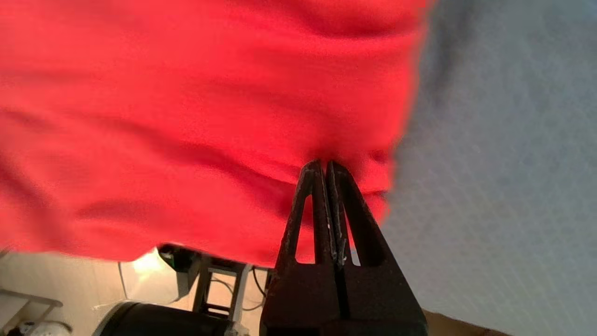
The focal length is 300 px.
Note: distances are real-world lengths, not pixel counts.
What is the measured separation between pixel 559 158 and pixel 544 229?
46 mm

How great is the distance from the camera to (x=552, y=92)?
0.119 m

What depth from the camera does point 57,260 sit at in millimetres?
1209

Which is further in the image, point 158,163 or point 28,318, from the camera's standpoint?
point 28,318

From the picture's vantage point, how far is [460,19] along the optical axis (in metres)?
0.110

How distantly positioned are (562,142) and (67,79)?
20.6 centimetres

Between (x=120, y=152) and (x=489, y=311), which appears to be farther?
(x=489, y=311)

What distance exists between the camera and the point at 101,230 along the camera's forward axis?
143 mm

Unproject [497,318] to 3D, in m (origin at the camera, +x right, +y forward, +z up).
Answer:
(0.149, 0.223, -0.112)

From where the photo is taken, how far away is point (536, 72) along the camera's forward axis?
116 millimetres

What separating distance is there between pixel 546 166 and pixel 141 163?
0.597 ft

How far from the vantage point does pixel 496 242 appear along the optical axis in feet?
0.551

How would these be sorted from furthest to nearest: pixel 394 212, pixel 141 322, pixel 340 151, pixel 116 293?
pixel 116 293 → pixel 141 322 → pixel 394 212 → pixel 340 151

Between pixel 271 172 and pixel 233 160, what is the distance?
17 millimetres

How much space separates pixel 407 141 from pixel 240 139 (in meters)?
0.075

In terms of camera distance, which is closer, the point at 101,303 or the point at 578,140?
the point at 578,140

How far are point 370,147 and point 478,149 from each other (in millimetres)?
56

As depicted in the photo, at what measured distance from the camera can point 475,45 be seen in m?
0.113

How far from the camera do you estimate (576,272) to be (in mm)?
175

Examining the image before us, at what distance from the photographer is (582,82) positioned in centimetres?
11.6

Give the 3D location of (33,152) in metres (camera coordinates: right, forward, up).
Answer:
(-0.116, 0.129, 0.007)

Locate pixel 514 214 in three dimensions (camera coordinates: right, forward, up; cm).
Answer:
(11.2, 15.4, -2.3)

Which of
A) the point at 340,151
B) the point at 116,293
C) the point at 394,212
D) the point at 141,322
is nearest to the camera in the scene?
the point at 340,151
